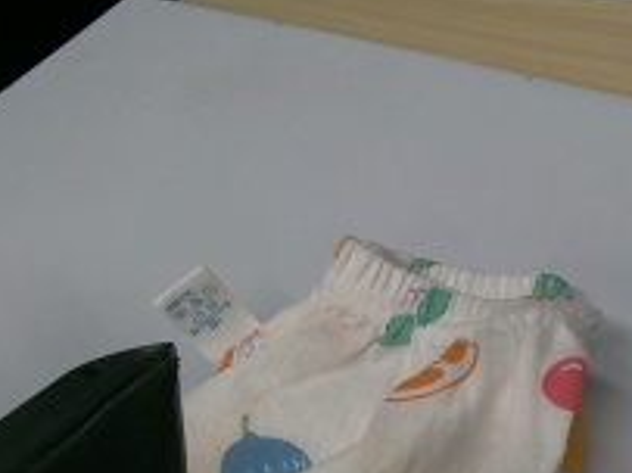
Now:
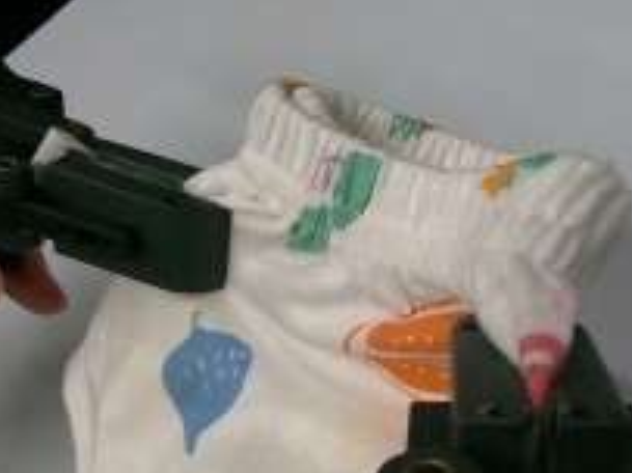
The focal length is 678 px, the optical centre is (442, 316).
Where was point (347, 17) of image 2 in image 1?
[303, 108]
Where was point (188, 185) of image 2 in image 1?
moved
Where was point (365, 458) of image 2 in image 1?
out of view
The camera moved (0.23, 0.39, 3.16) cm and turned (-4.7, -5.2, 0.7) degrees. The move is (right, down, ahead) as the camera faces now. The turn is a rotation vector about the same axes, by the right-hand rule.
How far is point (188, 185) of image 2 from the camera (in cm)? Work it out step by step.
Match in image 1: it moved, so can't triangulate
Depth by eye ~ 15.3 cm
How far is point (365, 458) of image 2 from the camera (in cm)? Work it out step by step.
Match in image 1: out of view, so can't triangulate
Depth by eye ~ 11.7 cm
